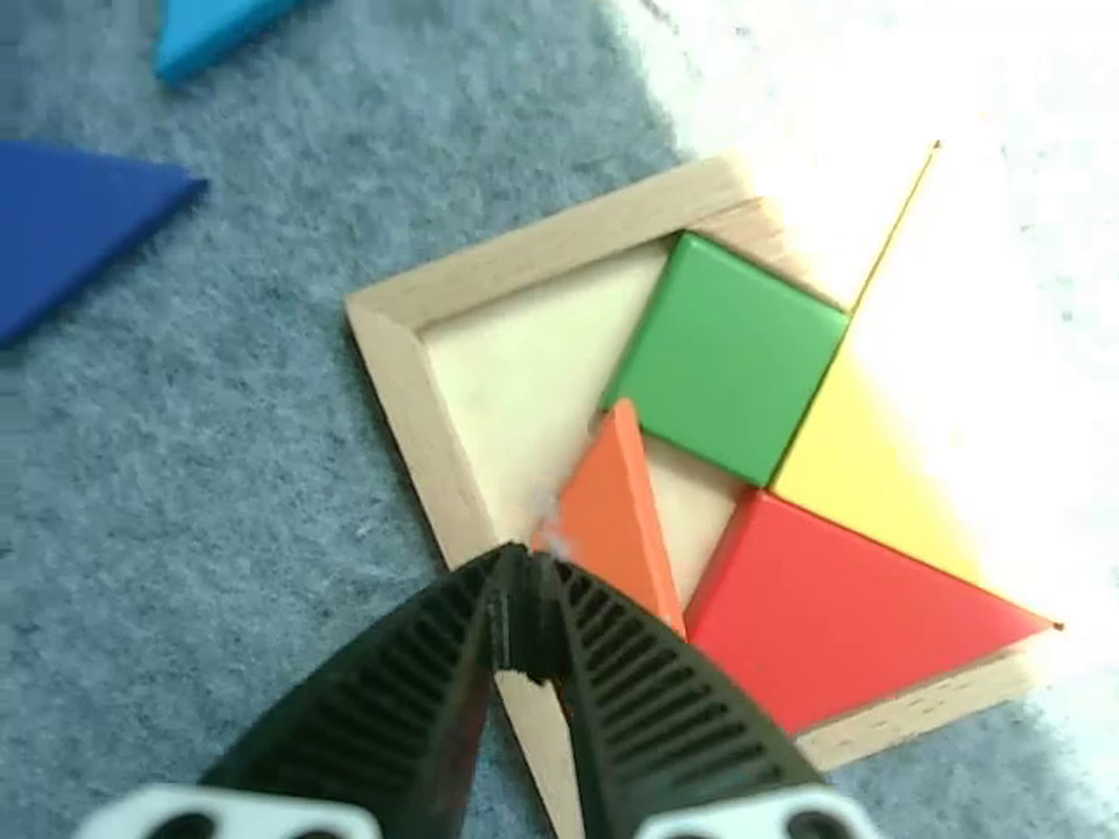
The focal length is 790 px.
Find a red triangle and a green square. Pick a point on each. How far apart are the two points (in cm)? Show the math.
Red triangle: at (840, 603), depth ≈ 15.4 cm
Green square: at (726, 355), depth ≈ 14.6 cm
Difference across the image ≈ 5.3 cm
Depth difference = 15.4 − 14.6 = 0.8 cm
Total distance = √(difference across the image² + depth difference²) = √(5.3² + 0.8²) = 5.4 cm
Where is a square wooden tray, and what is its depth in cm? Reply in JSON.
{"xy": [399, 399], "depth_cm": 14.6}
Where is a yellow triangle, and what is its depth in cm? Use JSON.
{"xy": [866, 458], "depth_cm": 15.1}
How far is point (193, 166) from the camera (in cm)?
14.3
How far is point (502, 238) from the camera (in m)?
0.142
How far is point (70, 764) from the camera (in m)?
0.156
